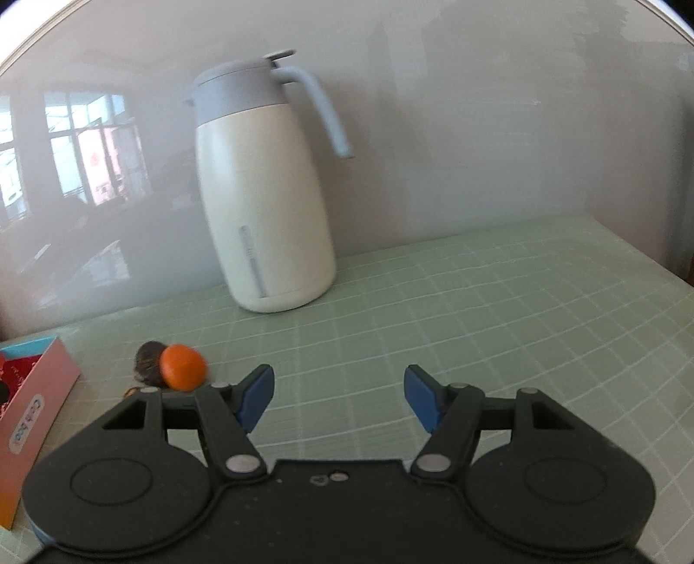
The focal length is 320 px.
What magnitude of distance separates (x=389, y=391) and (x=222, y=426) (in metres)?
0.183

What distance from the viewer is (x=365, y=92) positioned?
0.372 meters

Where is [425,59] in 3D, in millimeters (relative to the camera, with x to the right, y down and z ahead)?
(120, -328, 351)

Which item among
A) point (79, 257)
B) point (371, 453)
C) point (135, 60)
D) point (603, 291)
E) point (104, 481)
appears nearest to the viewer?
point (104, 481)

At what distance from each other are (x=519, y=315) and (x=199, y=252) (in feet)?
1.420

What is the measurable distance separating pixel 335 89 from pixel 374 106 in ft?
0.190

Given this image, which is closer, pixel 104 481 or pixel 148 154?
pixel 104 481

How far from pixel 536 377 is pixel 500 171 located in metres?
0.352

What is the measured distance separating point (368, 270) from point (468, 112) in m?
0.280

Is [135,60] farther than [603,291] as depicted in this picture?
Yes

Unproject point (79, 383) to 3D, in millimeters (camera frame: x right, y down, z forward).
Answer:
(-321, 109, 293)

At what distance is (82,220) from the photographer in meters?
0.406

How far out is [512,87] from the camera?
0.368 m

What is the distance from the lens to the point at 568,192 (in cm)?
45.0

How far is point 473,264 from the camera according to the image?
372 millimetres

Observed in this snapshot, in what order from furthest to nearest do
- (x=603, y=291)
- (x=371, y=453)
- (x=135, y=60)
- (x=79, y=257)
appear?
(x=79, y=257) → (x=135, y=60) → (x=603, y=291) → (x=371, y=453)

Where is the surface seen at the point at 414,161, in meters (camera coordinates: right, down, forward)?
(0.106, -0.189, 0.421)

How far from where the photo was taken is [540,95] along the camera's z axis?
14.64 inches

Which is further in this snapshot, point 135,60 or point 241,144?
point 135,60

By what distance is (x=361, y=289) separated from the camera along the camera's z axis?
37.1cm

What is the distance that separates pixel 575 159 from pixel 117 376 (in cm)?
76.0

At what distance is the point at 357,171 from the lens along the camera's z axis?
42.3cm

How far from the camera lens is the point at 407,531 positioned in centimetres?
4.0
